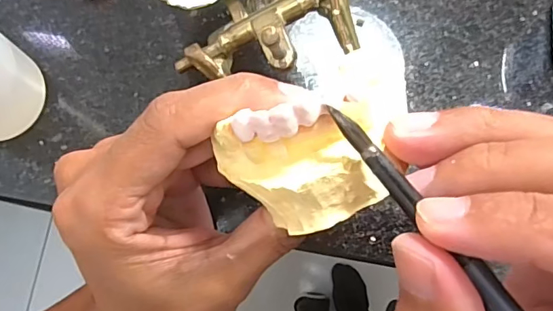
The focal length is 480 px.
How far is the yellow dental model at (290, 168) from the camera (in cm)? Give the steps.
Edge pixels: (212, 145), (383, 145)
Real size ≈ 4.5 cm
Size in the image = 383 - 212 = 171 px
Depth = focal length × real size / size in the image = 480 × 4.5 / 171 = 12.6 cm
